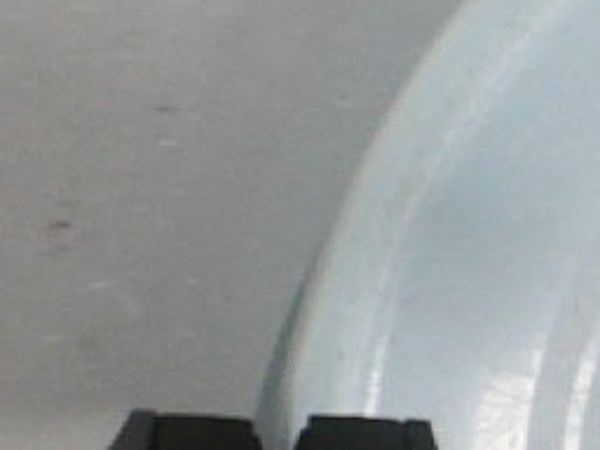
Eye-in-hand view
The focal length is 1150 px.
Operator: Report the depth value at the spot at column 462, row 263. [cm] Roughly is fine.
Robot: 14 cm.
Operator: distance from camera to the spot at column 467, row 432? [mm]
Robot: 138 mm.
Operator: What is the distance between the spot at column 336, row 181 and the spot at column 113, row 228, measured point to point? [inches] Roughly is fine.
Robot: 1 in.
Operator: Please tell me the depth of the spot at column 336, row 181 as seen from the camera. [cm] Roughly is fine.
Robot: 14 cm.
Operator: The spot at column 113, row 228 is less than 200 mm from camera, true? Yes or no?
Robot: Yes.
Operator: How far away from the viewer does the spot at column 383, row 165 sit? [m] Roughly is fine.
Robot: 0.13 m.
